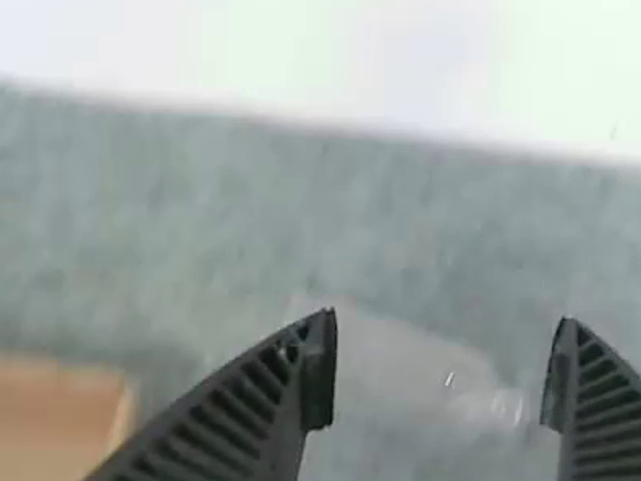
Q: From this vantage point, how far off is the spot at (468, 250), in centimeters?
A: It's about 39.9 centimeters away.
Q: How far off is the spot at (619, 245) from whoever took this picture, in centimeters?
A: It's 41.3 centimeters away.
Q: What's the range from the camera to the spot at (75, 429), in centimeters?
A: The camera is 34.0 centimeters from the spot at (75, 429).
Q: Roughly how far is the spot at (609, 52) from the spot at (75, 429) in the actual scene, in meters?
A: They're about 0.331 meters apart.
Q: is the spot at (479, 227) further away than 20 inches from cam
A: Nope.
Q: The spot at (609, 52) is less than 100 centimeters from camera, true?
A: Yep.
